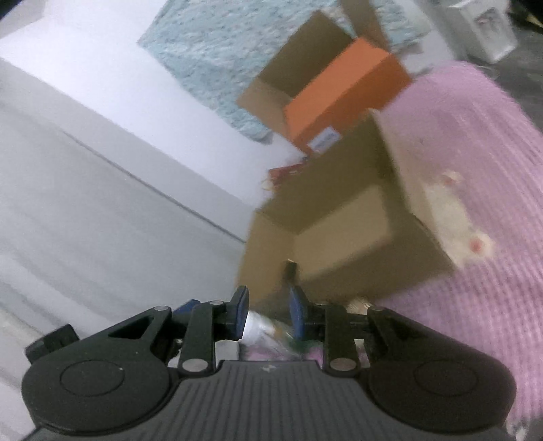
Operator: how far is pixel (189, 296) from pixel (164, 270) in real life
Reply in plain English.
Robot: In the real scene, pixel (164, 270) and pixel (189, 296) are separated by 19 cm, point to point.
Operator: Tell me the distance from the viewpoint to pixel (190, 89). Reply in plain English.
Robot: The depth at pixel (190, 89) is 137 cm.
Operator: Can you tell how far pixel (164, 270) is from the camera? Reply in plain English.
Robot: Measured from the camera, pixel (164, 270) is 124 cm away.
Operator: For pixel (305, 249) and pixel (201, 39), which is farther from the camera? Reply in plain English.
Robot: Between pixel (305, 249) and pixel (201, 39), the object deeper in the scene is pixel (201, 39).
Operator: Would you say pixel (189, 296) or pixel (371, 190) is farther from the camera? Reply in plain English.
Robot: Of the two, pixel (189, 296) and pixel (371, 190), the farther is pixel (189, 296).
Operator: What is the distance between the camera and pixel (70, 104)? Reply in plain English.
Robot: Seen from the camera, pixel (70, 104) lies at a depth of 88 cm.
